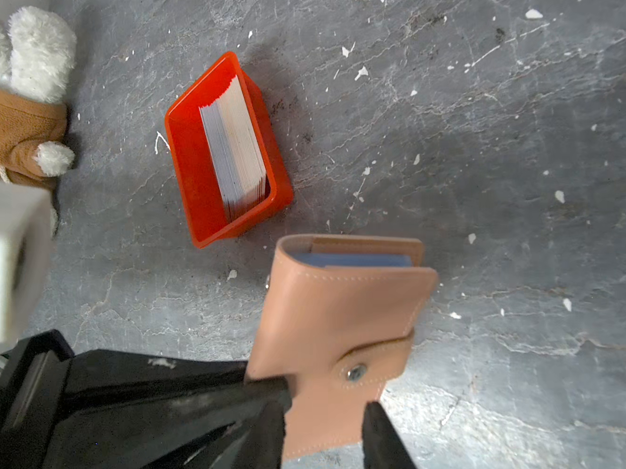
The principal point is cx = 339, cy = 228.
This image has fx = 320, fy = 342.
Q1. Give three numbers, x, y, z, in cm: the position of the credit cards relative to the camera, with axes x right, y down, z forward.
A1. (-6.9, -6.4, 24.9)

